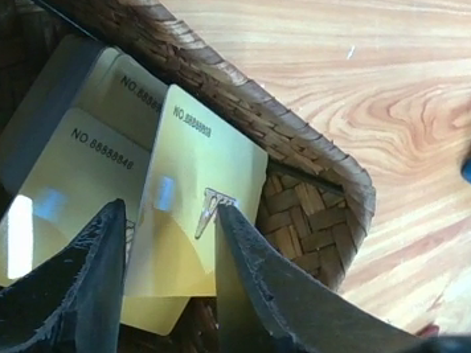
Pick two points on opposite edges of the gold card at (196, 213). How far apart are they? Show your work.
Actual size ≈ 5.9 cm
Opposite edges: (176, 295), (220, 118)
Size in pixels = sqrt((220 - 176)^2 + (295 - 118)^2) = 182 px
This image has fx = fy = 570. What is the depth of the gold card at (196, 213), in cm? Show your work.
Distance = focal length * actual size / size in pixels = 570 * 5.9 / 182 = 18.5 cm
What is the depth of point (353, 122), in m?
0.308
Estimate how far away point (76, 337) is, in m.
0.070
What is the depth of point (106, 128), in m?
0.167
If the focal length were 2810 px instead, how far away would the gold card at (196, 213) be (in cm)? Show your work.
Distance = focal length * actual size / size in pixels = 2810 * 5.9 / 182 = 91.1 cm
